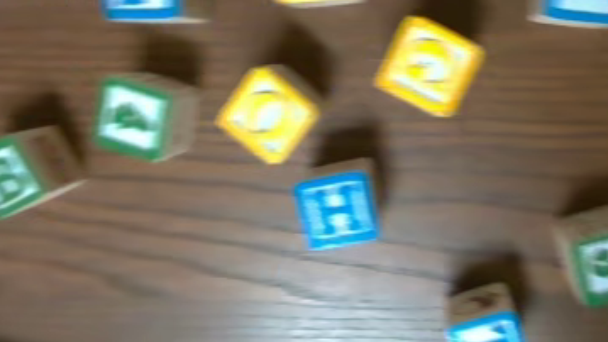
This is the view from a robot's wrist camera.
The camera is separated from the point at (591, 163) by 23.0 centimetres.
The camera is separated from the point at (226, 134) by 26.6 centimetres.
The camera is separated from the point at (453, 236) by 25.2 centimetres.
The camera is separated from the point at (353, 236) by 23.1 centimetres.
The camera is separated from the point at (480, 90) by 23.6 centimetres.
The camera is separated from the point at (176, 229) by 28.2 centimetres.
